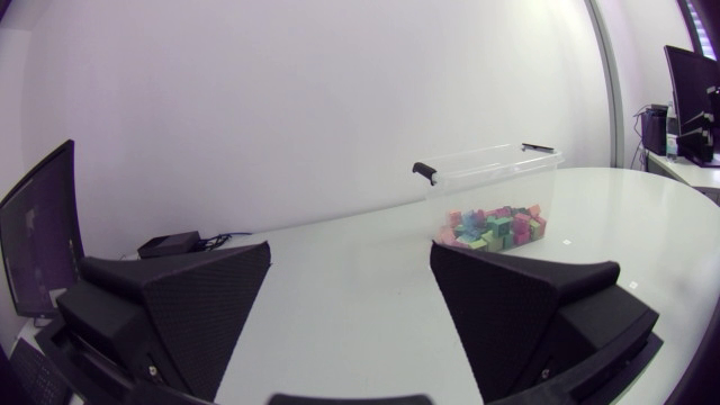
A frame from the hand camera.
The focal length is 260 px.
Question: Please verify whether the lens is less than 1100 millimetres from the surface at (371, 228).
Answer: yes

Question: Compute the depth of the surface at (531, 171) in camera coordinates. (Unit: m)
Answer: Maybe 0.356 metres.

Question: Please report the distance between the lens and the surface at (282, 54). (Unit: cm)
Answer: About 69.0 centimetres from the camera.

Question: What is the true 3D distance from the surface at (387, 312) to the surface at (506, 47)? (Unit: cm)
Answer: ~94.8 centimetres

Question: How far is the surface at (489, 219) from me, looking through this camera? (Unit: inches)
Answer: Around 15.4 inches.

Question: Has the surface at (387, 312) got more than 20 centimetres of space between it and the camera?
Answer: yes

